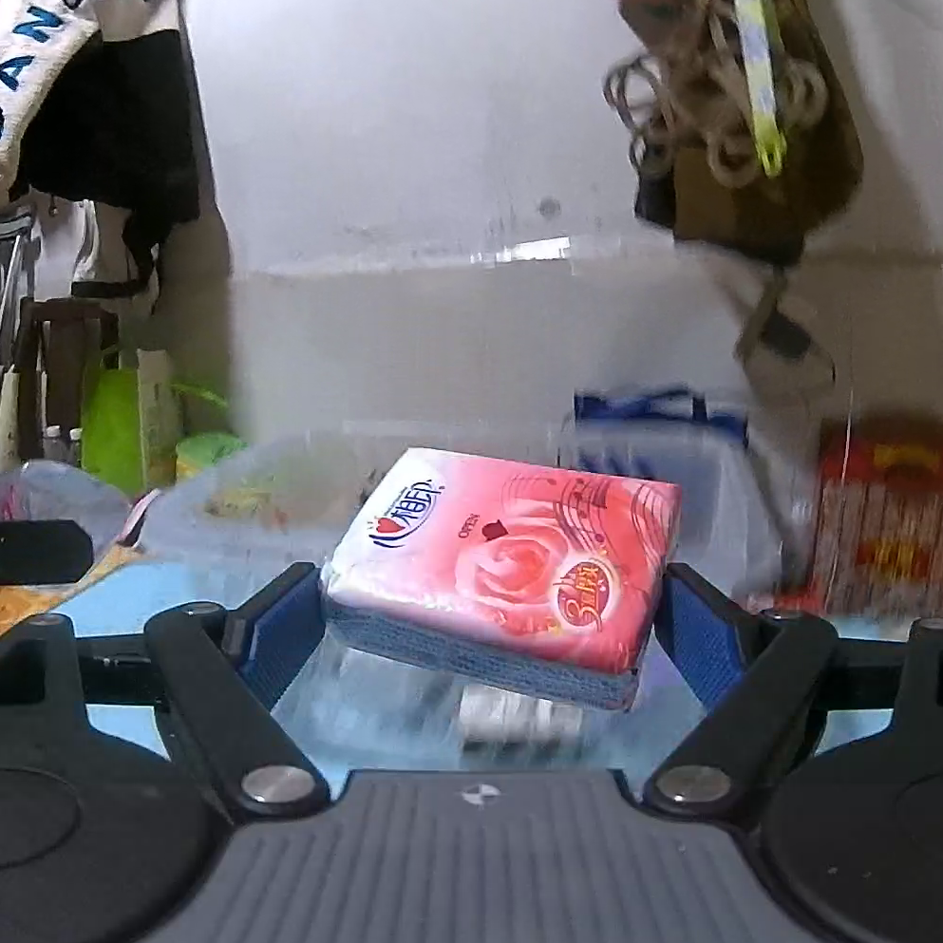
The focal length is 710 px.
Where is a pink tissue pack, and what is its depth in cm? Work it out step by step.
Location: (534, 560)
Edge pixels: (353, 522), (658, 582)
Apparent size = sqrt((658 - 353)**2 + (582 - 522)**2) = 311 px
True size ~ 6.0 cm
Distance = focal length * true size / apparent size = 710 * 6.0 / 311 = 13.7 cm
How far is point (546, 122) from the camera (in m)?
1.011
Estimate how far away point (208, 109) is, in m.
1.202
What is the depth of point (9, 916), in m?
0.031
